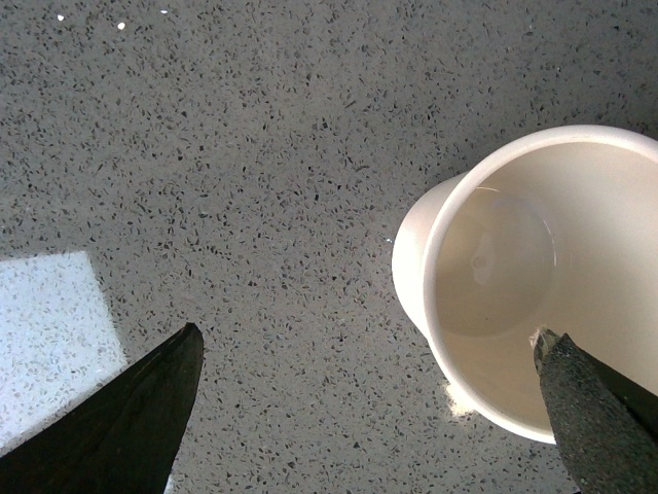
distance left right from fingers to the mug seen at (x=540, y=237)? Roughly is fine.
Probably 10 cm right.
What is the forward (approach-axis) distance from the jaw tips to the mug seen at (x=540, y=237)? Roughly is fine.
Approximately 10 cm.
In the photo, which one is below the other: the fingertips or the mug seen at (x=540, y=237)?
In the photo, the fingertips are below the mug seen at (x=540, y=237).
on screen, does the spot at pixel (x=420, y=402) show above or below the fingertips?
The spot at pixel (x=420, y=402) appears below the fingertips in the picture.
